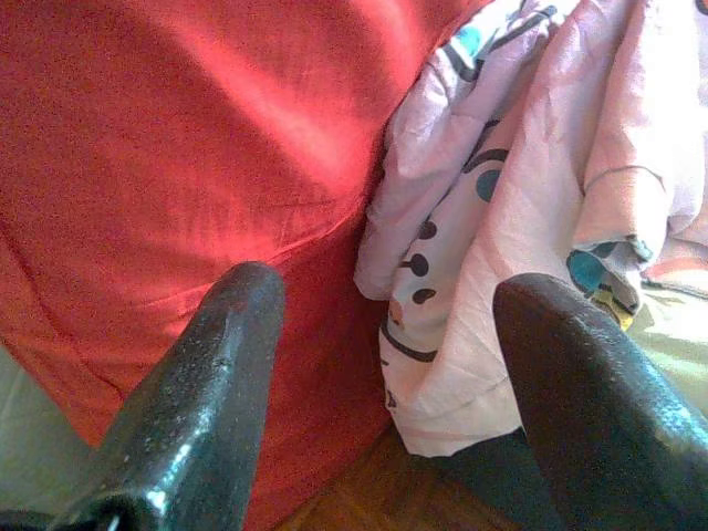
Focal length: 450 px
If I'm looking through this camera, how far away is the hanging blanket at (498, 222) (centimetres)? Use a full sentence.
The camera is separated from the hanging blanket at (498, 222) by 29.2 cm.
What distance separates the red cushion at (166, 143) from the camera (centimetres)? Use a full sentence.
From where the picture was taken, the red cushion at (166, 143) is about 16.7 cm away.
What distance separates the point at (383, 245) from the camera (centimetres)? Use a full sentence.
From the lens, the point at (383, 245) is about 39.9 cm away.
Next: depth of the point at (560, 68) minus depth of the point at (165, 116). Measure in centimetres. Use a full sentence.
Compared with the point at (165, 116), the point at (560, 68) is farther from the lens by 13.0 cm.
Camera-to-point at (29, 351) range (centimetres)? Use a full sentence.
The distance between the lens and the point at (29, 351) is 23.6 cm.
